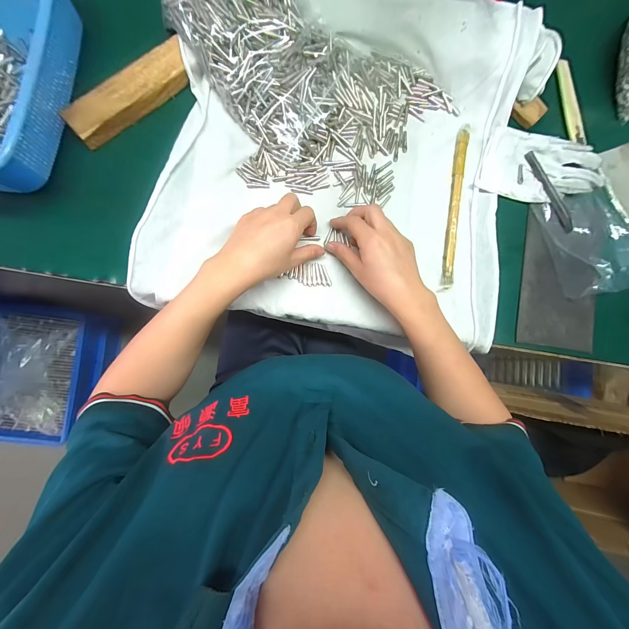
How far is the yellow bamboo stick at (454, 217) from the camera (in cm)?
37.6
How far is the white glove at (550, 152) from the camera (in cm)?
38.0
